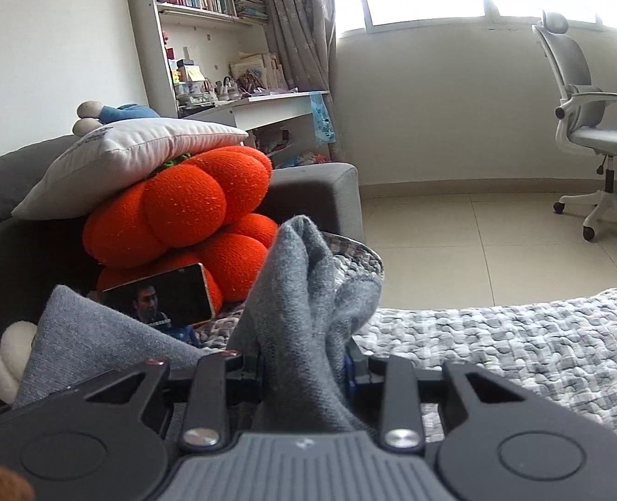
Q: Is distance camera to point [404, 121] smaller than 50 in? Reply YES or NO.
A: NO.
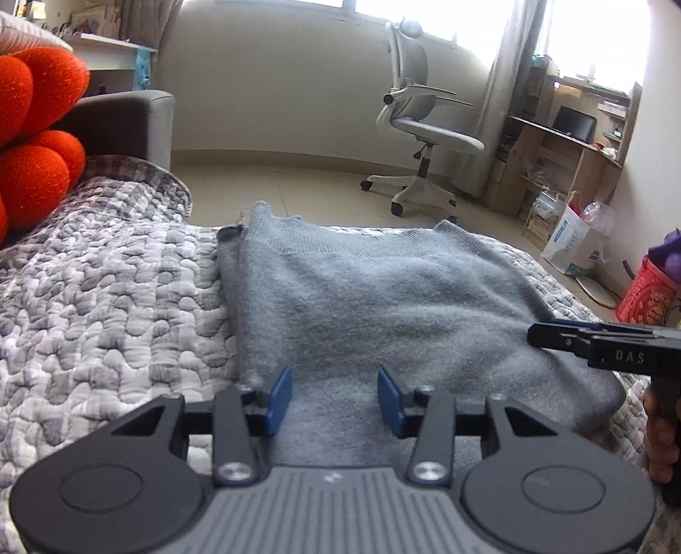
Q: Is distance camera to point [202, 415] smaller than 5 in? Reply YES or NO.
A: YES.
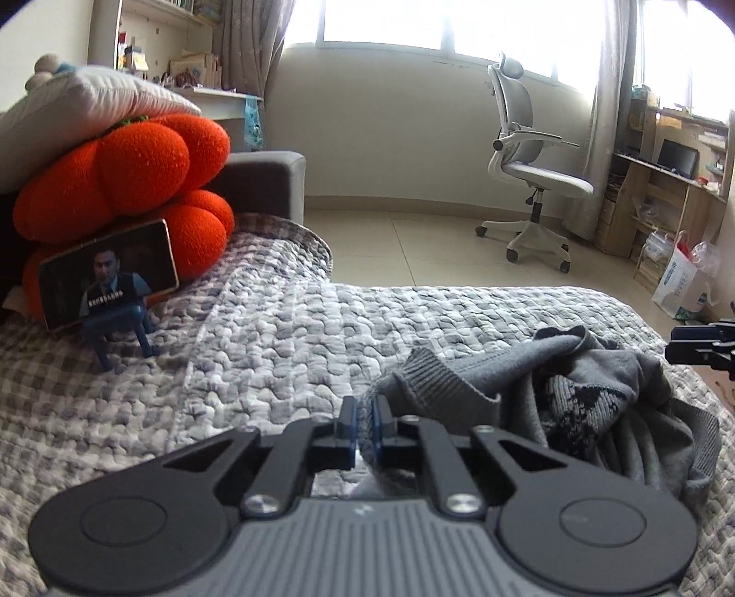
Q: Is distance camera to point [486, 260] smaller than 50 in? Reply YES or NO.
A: NO.
